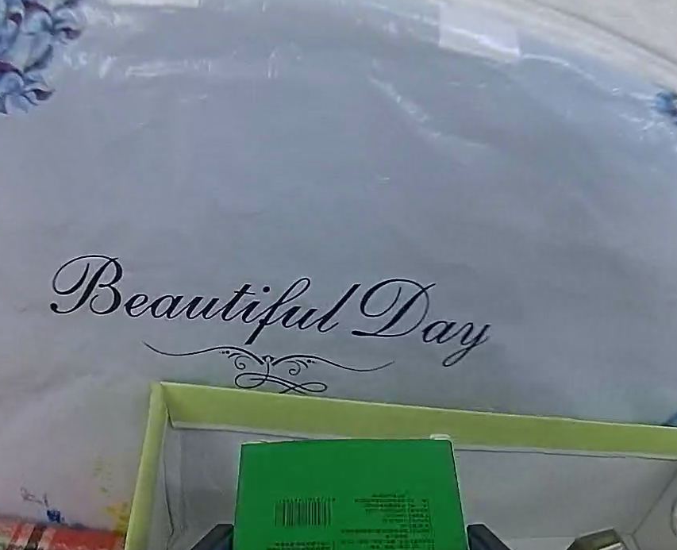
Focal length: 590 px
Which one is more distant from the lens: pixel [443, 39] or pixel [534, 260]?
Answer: pixel [534, 260]
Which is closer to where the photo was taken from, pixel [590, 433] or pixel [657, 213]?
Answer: pixel [657, 213]
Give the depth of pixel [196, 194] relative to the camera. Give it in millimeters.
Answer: 201
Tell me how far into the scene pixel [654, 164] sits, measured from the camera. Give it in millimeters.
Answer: 213
